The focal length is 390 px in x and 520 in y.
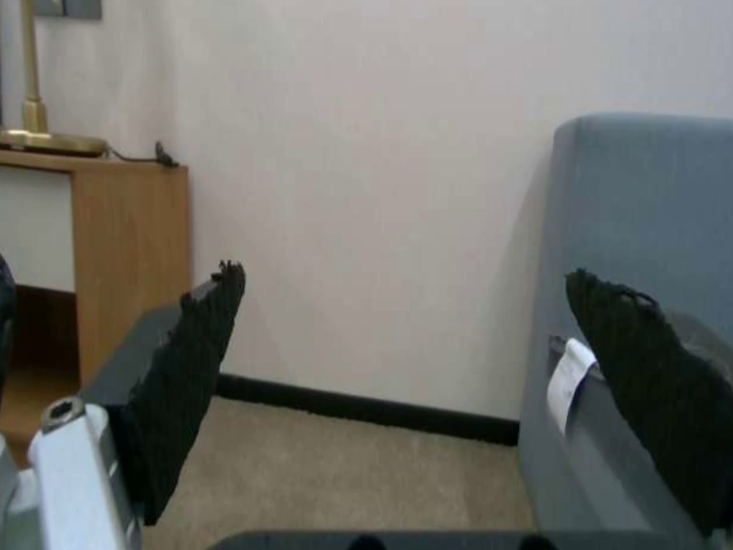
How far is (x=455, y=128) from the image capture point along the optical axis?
0.865 m

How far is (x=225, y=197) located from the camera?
3.111ft

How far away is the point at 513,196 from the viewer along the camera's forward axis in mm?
867

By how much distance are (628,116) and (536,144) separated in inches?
7.29

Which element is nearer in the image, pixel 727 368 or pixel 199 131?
pixel 727 368

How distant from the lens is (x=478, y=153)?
2.840 feet

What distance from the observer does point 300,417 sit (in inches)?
37.75

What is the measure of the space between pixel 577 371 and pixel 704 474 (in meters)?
0.502

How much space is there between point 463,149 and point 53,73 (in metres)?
1.003

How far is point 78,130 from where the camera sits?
3.192ft

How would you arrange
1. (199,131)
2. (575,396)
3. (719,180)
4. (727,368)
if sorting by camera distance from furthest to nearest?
(199,131)
(719,180)
(575,396)
(727,368)

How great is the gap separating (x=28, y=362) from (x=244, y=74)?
709 mm

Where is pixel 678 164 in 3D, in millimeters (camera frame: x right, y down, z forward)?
(546, -145, 671)

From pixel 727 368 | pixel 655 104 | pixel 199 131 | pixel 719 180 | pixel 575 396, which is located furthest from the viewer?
pixel 199 131

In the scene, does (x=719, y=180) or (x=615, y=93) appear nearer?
(x=719, y=180)

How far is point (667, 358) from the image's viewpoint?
0.277ft

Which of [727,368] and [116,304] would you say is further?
[116,304]

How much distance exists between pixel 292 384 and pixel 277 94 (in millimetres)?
528

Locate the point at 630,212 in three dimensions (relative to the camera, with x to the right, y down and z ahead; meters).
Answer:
(0.472, -0.084, 0.685)

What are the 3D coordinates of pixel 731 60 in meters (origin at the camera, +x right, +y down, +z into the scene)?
(0.733, -0.323, 0.775)

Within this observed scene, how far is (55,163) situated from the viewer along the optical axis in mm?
614

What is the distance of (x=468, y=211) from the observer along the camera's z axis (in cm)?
88.3

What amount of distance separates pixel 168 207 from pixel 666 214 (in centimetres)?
98.5
